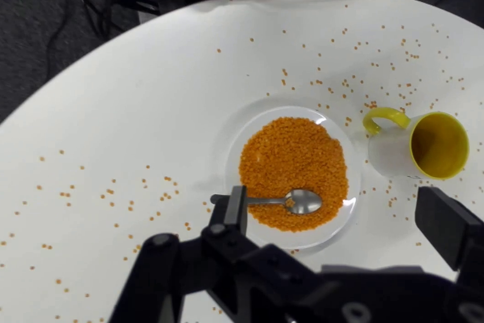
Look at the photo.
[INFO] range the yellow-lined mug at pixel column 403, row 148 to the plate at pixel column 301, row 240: 0.17 m
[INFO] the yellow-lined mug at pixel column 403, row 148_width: 0.08 m
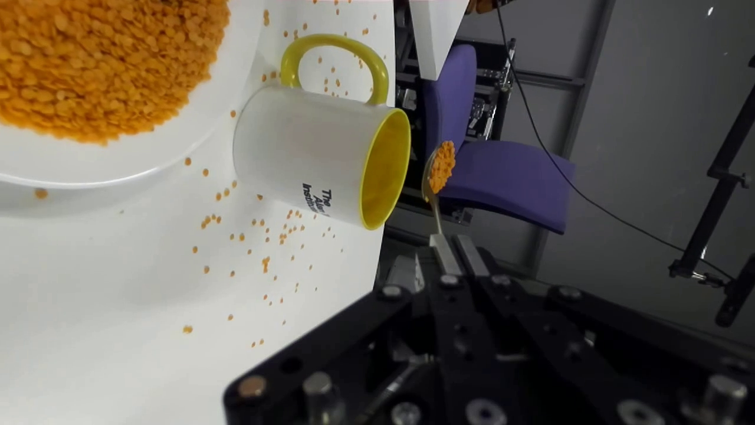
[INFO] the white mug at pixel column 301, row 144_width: 0.11 m
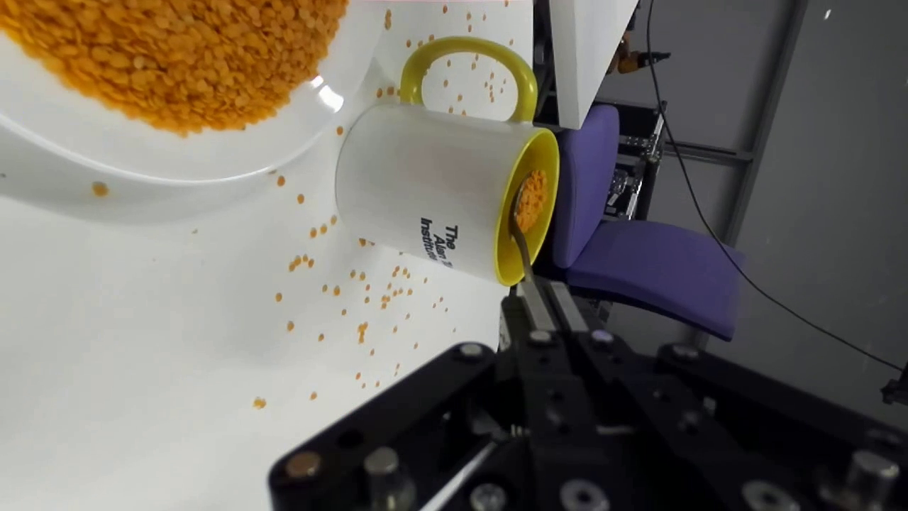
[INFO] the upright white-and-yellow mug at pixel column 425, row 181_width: 0.11 m
